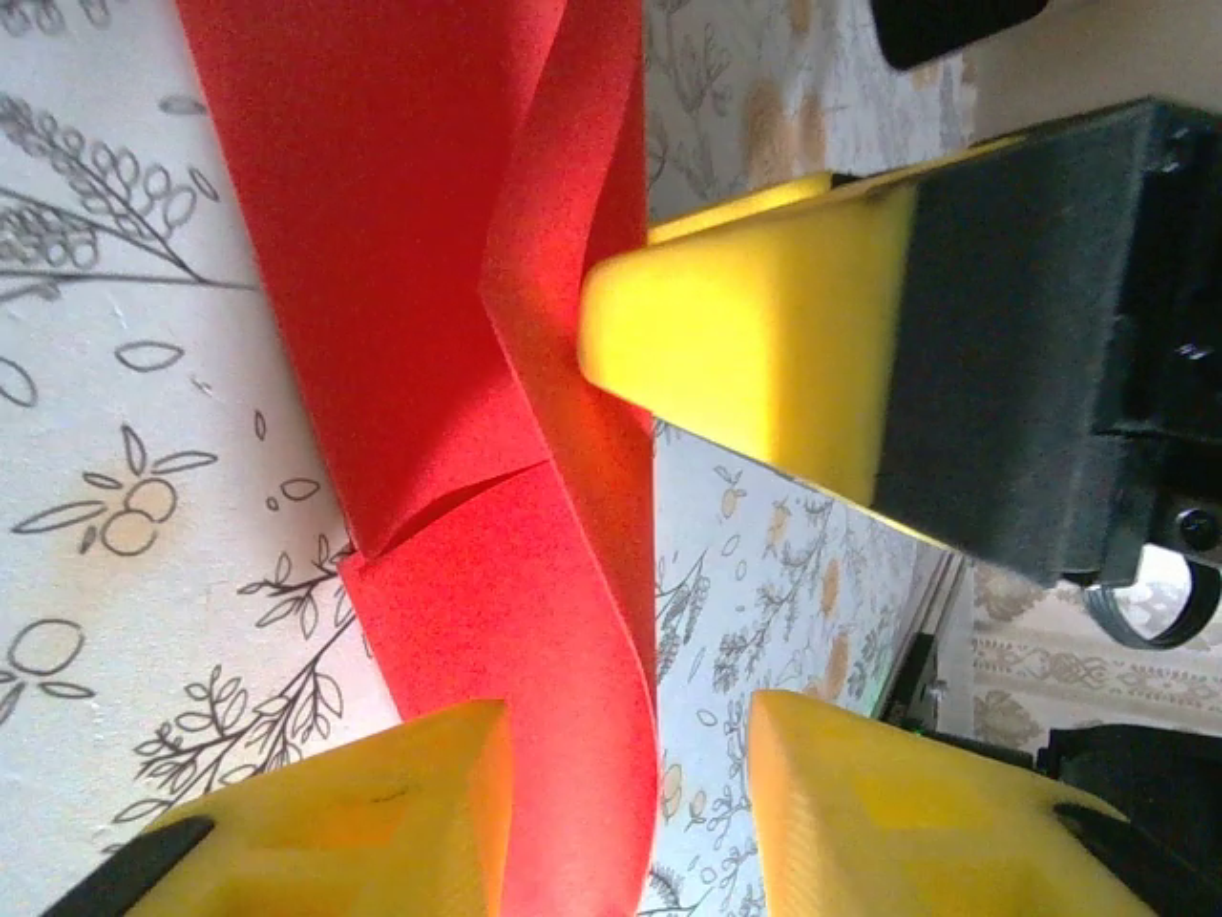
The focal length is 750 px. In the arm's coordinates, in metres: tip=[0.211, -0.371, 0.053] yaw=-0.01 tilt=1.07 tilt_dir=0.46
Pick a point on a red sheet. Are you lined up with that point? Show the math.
Red sheet: pixel (434, 157)
Going straight down, the gripper lands at: (443, 687)
Offset right in the picture ≈ -0.003 m
Offset up in the picture ≈ 0.077 m
Picture right, in the arm's axes = (cos(yaw), sin(yaw)) = (cos(-0.01), sin(-0.01)) = (1.000, -0.010)
Picture up, in the arm's axes = (-sin(yaw), cos(yaw)) = (0.010, 1.000)
Move = offset right × picture right + offset up × picture up = -0.003 × (1.000, -0.010) + 0.077 × (0.010, 1.000) = (-0.002, 0.077) m
Goal = tip + move = (0.211, -0.371) + (-0.002, 0.077) = (0.209, -0.294) m
Length of the move = √((-0.002)² + 0.077²) = 0.077 m
Lined up (within 0.02 m)? 0.077 ≥ 0.02, so no
